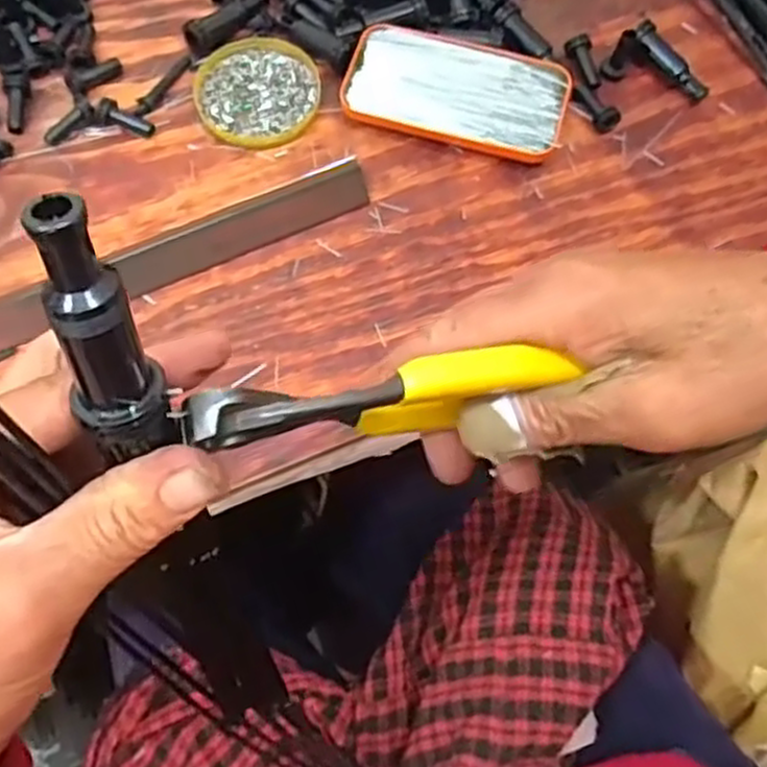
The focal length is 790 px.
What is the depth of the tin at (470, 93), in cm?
52.3
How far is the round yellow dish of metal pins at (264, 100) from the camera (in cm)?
53.7
